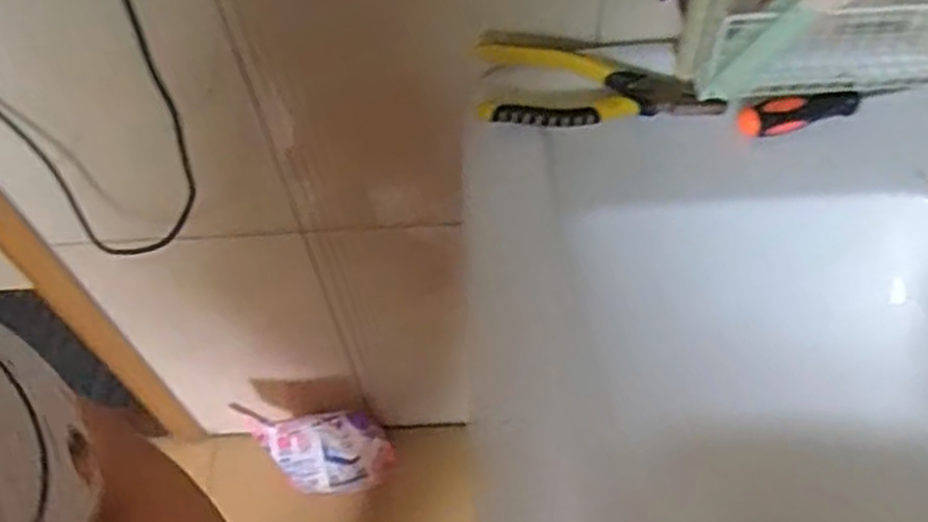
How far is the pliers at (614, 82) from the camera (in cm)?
62.2
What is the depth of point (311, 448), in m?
1.224
